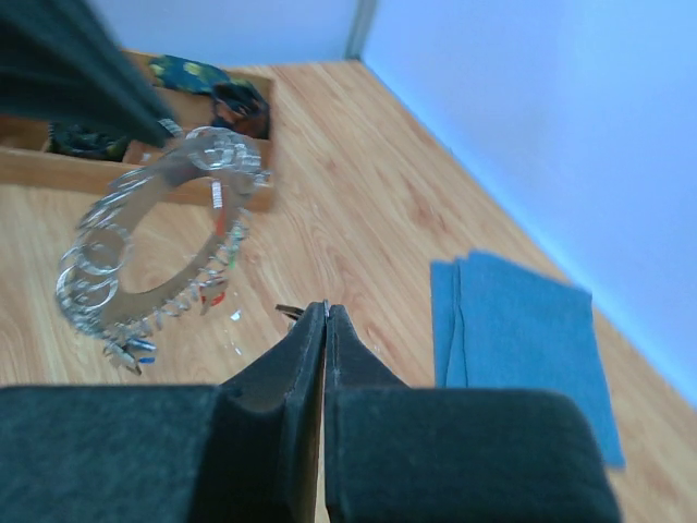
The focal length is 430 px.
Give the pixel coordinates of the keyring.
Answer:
(164, 241)

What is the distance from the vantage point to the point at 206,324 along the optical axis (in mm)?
443

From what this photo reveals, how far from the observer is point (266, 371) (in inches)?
3.41

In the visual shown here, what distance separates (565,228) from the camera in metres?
0.653

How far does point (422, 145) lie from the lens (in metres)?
0.765

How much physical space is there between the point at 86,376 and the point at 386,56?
0.790 meters

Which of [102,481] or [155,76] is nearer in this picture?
[102,481]

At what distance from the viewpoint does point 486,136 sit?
2.390 ft

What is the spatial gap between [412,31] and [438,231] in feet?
1.402

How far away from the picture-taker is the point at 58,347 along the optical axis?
1.276 feet

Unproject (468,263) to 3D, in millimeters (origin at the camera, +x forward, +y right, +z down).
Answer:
(571, 167, 6)

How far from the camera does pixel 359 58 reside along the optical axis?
94.2cm

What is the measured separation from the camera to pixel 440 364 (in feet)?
1.578

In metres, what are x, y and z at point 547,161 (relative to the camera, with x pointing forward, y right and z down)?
(0.650, 0.312, -0.149)

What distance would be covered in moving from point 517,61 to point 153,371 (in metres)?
0.655

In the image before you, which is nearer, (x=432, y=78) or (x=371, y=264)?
(x=371, y=264)

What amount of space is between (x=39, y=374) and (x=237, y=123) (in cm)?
35.9

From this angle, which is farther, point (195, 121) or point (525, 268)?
point (195, 121)
